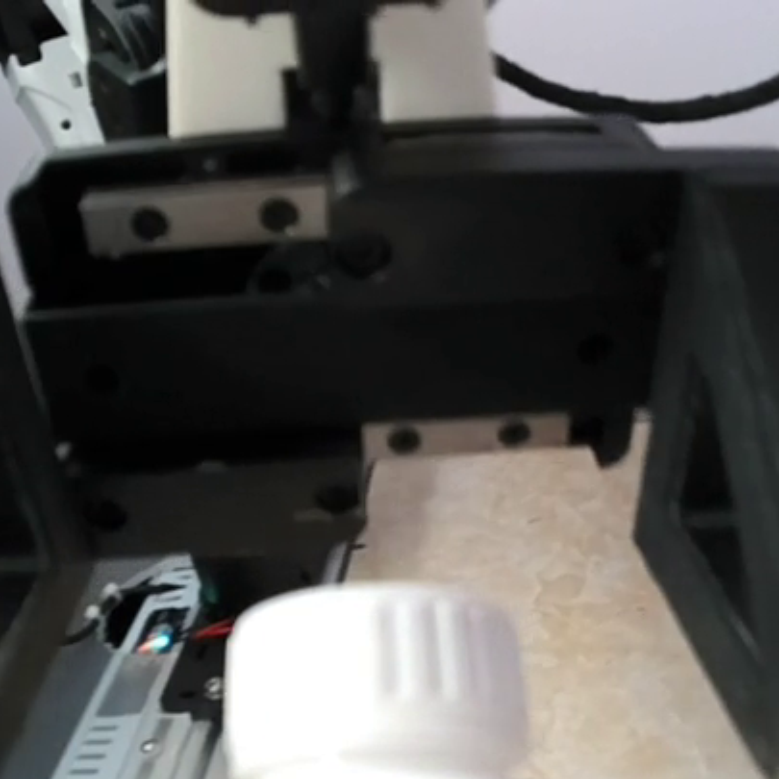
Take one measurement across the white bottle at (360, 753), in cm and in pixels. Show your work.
True span ≈ 2.8 cm
Edges: (226, 753), (526, 753)
Apparent span = 526 − 226 = 300 px
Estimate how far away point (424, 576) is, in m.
0.59
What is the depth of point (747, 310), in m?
0.12
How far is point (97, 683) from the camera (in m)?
0.56
